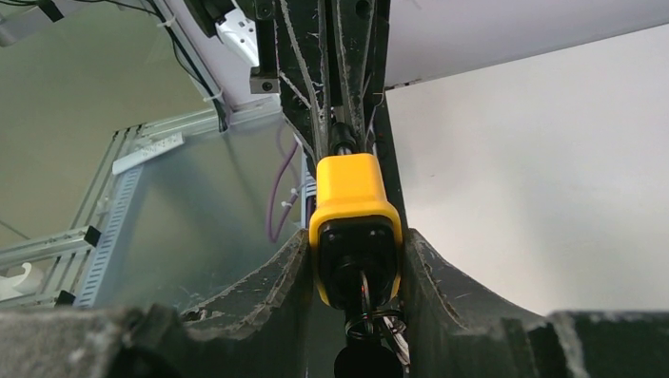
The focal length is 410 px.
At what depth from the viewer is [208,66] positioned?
788mm

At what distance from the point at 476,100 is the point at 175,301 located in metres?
0.571

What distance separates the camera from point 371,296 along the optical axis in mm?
123

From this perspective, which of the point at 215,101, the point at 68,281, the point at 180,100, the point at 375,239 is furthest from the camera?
the point at 180,100

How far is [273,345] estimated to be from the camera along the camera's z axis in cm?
7.9

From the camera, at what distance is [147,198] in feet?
2.521

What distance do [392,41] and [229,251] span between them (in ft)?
1.572

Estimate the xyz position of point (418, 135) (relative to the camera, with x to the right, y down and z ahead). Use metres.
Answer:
(0.140, -0.089, 0.672)

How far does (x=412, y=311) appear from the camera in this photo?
0.108 metres

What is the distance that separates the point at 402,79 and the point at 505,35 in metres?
0.213

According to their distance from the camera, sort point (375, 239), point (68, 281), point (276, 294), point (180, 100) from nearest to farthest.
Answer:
1. point (276, 294)
2. point (375, 239)
3. point (68, 281)
4. point (180, 100)

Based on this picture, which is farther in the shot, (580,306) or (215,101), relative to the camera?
(215,101)

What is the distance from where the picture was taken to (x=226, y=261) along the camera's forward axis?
61.8cm

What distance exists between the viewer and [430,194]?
0.589m

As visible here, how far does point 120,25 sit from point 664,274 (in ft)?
4.214

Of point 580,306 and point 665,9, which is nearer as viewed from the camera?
point 580,306

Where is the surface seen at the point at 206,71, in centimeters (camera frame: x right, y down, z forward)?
(-24.0, -22.3, 78.8)

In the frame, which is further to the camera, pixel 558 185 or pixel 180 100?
pixel 180 100

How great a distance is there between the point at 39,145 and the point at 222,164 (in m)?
1.000

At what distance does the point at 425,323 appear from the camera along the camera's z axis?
0.286 ft

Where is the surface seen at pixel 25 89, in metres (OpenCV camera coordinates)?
(-0.938, -0.303, 1.291)

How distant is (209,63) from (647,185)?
735 mm

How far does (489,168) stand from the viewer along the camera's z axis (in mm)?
587
